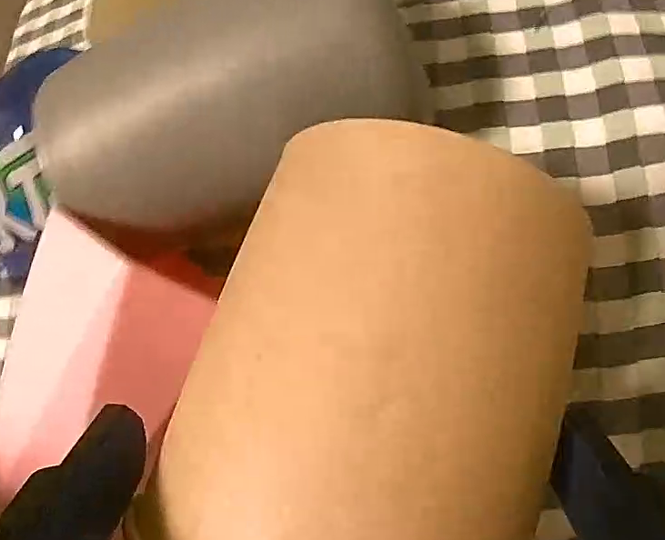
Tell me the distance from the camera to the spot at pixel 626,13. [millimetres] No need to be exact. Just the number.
156
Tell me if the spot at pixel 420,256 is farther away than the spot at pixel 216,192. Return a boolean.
False
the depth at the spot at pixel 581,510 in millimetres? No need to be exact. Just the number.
90
